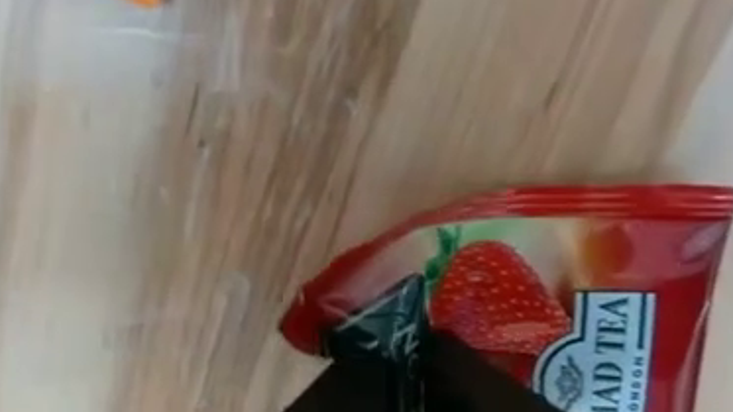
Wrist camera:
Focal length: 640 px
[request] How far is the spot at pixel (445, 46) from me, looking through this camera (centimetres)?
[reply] Approximately 8.7 cm.
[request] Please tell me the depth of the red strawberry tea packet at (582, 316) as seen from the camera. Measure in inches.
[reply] Close to 3.8 in.
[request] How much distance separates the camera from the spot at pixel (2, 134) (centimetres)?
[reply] It's 8.6 cm away.
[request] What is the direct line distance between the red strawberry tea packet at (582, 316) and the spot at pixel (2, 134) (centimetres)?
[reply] Looks like 8.7 cm.
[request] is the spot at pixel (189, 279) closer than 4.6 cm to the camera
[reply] no
